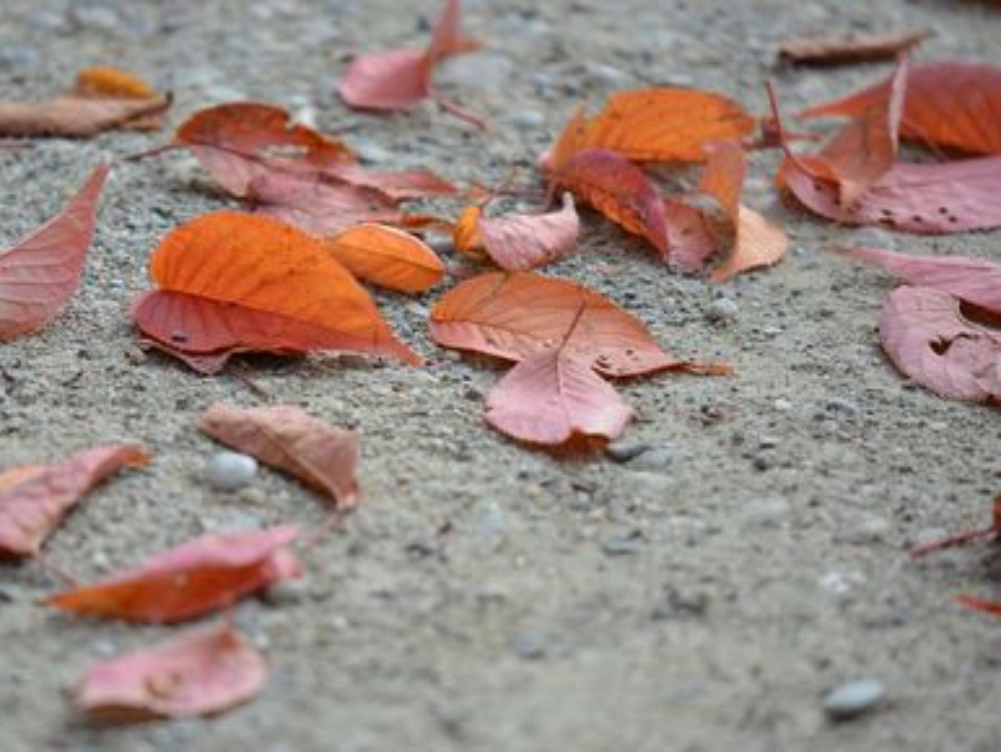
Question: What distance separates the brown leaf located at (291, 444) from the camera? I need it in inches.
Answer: About 30.8 inches.

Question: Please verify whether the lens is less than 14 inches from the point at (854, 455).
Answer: No.

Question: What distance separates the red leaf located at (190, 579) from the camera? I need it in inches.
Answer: About 28.5 inches.

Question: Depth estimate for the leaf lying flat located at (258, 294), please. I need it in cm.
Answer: About 82.8 centimetres.

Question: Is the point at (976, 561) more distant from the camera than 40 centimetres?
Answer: Yes.

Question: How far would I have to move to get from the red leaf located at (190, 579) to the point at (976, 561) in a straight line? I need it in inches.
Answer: About 7.9 inches.

